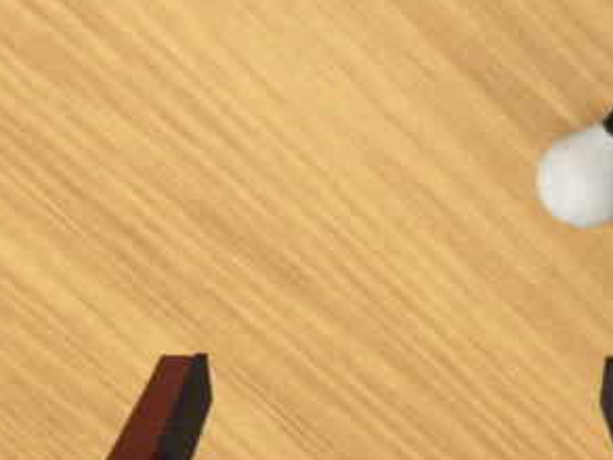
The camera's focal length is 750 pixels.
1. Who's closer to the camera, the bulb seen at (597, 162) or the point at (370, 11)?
The bulb seen at (597, 162)
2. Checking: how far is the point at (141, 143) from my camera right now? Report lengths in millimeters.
318 millimeters
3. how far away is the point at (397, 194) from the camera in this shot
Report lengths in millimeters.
282 millimeters
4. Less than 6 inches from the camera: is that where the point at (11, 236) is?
Nope
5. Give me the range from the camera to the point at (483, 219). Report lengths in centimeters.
27.3 centimeters
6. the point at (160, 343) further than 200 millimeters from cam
Yep
